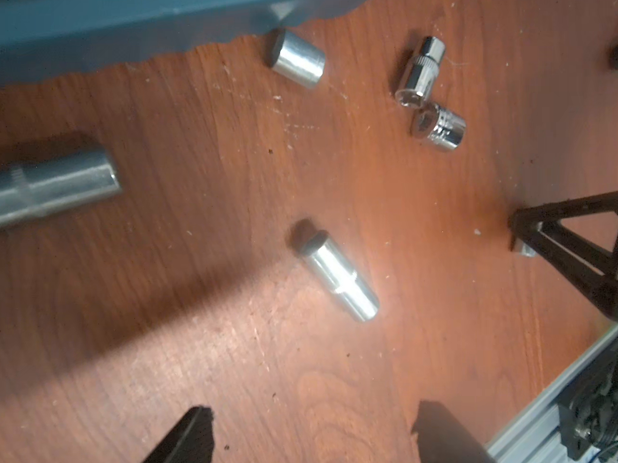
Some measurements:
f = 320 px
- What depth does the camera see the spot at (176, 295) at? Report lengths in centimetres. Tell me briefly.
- The depth is 13.7 cm.
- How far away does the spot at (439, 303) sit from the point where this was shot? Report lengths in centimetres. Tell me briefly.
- I'd estimate 20.4 cm.
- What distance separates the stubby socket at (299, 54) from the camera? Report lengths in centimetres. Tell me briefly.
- Roughly 13.1 cm.
